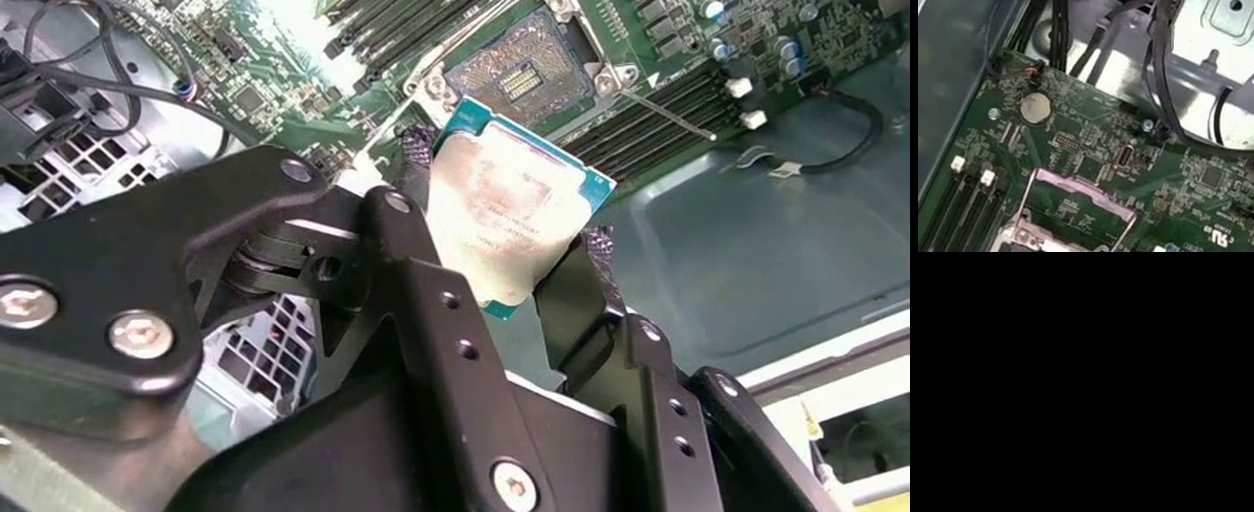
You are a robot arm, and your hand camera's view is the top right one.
- the depth at the cpu cover at pixel (x=1085, y=191)?
- Maybe 31.1 centimetres.
- Depth to the surface at (x=1075, y=216), please.
- The camera is 30.8 centimetres from the surface at (x=1075, y=216).
- Tell me the distance from the camera to the surface at (x=1167, y=240).
- About 31.0 centimetres.
